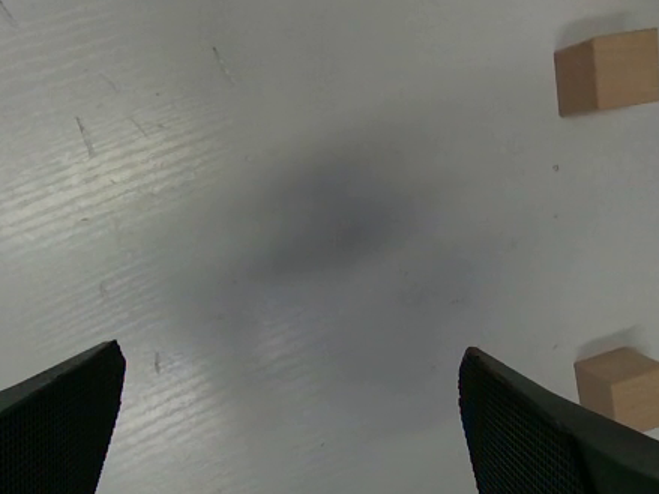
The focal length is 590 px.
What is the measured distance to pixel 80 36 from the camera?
239mm

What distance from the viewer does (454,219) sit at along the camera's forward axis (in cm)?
27.6

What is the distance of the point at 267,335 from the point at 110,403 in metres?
0.132

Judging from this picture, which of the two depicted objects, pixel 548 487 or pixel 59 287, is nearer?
pixel 548 487

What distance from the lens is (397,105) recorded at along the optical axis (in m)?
0.266

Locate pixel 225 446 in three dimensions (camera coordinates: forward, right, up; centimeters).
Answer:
(26.9, -4.9, -9.4)

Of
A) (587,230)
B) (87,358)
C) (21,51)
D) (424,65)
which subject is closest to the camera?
(87,358)

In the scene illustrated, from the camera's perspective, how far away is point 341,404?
277 millimetres

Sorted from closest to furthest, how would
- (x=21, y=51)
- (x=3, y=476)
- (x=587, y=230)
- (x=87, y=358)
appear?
1. (x=3, y=476)
2. (x=87, y=358)
3. (x=21, y=51)
4. (x=587, y=230)

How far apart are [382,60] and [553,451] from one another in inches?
8.10

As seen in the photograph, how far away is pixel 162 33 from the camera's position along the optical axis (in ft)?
0.802

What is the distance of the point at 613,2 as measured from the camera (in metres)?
0.278

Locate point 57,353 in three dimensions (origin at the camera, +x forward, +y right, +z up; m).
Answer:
(0.251, -0.119, -0.047)

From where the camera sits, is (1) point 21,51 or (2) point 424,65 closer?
(1) point 21,51

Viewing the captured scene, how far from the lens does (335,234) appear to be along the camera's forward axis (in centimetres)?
26.7

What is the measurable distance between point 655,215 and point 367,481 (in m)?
0.194

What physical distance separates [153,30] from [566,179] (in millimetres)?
197

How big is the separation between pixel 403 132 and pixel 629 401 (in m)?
0.163

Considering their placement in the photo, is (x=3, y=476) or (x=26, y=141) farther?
(x=26, y=141)

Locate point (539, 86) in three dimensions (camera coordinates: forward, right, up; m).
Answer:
(0.277, 0.096, 0.073)

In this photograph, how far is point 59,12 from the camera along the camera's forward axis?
23.6 centimetres

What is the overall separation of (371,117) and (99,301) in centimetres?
14.3

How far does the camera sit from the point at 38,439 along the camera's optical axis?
10.0cm
